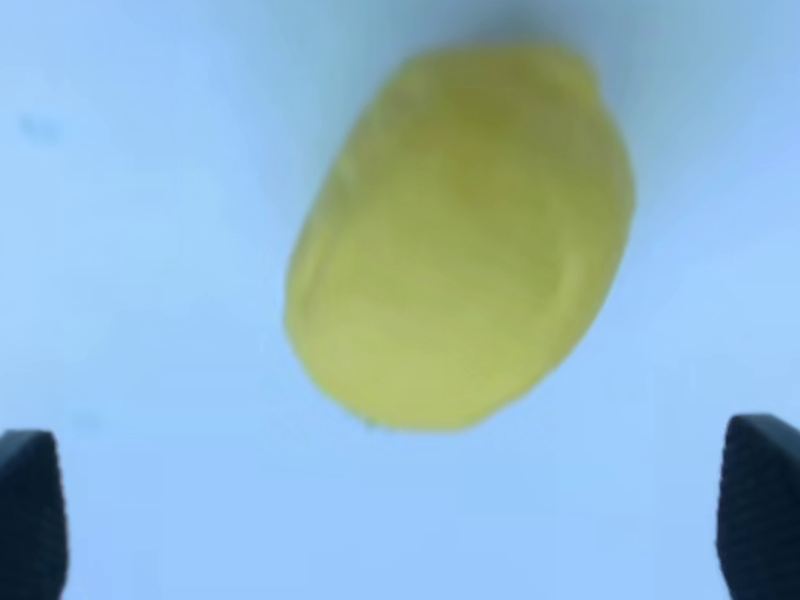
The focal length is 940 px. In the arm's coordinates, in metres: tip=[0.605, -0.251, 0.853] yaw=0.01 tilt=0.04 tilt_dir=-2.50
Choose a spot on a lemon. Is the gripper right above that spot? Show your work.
Lemon: pixel (457, 256)
Where the gripper would land: (374, 229)
Offset right in the picture ~ 0.016 m
Offset up in the picture ~ -0.003 m
Picture right, in the arm's axes = (cos(yaw), sin(yaw)) = (cos(0.01), sin(0.01)) = (1.000, 0.010)
Picture up, in the arm's axes = (-sin(yaw), cos(yaw)) = (-0.010, 1.000)
Move = offset right * picture right + offset up * picture up = 0.016 * (1.000, 0.010) + (-0.003) * (-0.010, 1.000) = (0.016, -0.003) m
Goal = tip + move = (0.605, -0.251) + (0.016, -0.003) = (0.621, -0.254) m
Length of the move = sqrt(0.016**2 + (-0.003)**2) = 0.016 m
Lined up (within 0.02 m)? 0.016 < 0.02, so yes
